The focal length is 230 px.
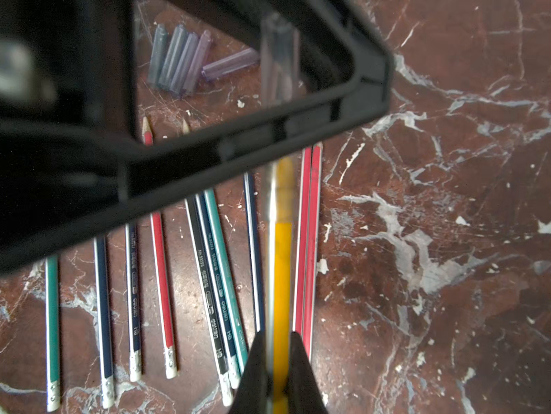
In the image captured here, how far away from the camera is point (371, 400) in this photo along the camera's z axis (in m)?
0.151

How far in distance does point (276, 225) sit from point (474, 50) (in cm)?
19.6

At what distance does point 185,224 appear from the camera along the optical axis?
0.577 ft

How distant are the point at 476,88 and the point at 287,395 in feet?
0.669

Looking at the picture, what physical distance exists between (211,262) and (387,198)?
12.9cm

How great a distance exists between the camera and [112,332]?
177mm

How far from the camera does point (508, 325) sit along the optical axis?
14.4 cm

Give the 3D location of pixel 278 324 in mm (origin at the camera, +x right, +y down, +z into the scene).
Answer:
(1, 33, 70)

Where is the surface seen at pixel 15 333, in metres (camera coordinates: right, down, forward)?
(-0.210, 0.095, 0.188)

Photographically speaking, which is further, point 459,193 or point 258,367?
point 459,193

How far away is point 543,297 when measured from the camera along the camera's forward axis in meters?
0.143

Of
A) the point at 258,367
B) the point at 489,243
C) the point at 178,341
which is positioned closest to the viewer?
the point at 258,367

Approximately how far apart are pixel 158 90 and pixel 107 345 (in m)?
0.187

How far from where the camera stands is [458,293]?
14.9 centimetres

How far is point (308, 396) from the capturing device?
62mm

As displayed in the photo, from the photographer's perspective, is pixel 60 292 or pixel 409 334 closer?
pixel 409 334

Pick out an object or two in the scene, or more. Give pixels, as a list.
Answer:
- yellow pencil (282, 269)

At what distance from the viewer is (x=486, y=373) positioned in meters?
0.144
